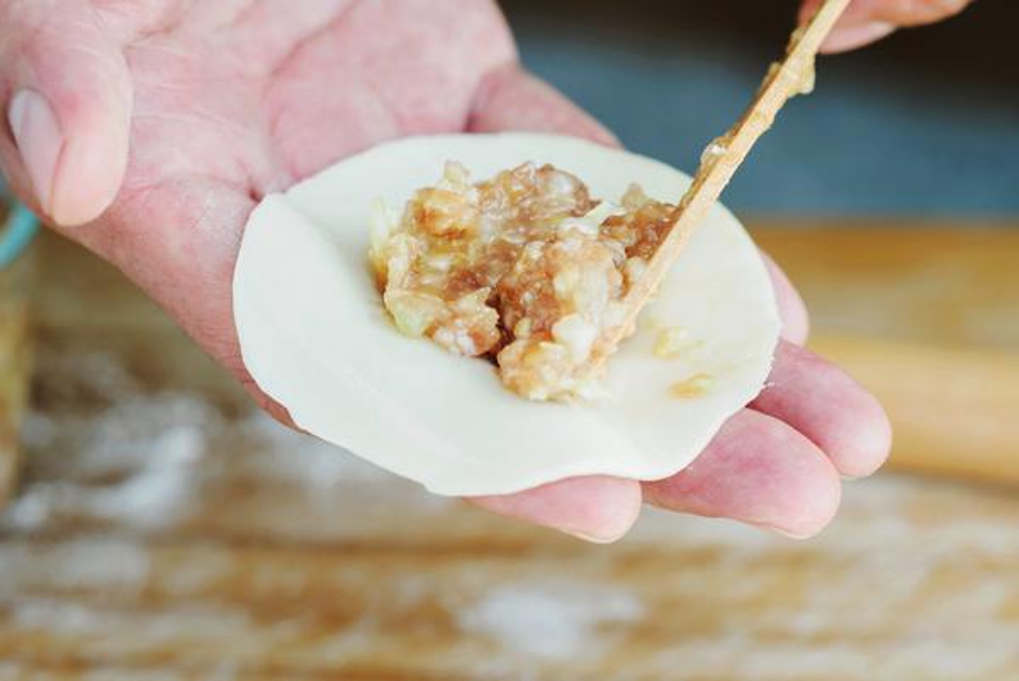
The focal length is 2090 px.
Input: I'm wondering whether the dumpling filling @ x=517, y=272 is less wide than 20 mm.
a: No b: Yes
Output: a
Input: What distance is the dumpling filling @ x=517, y=272 from the camera at?
a: 342 mm b: 210 mm
Output: a
Input: Quick question, how long is the round dough wrapper @ x=459, y=394?
a: 41 mm b: 187 mm c: 88 mm d: 397 mm
Output: c
Input: Depth to the round dough wrapper @ x=459, y=394, please.
a: 83 mm b: 332 mm c: 42 mm d: 166 mm
Output: b
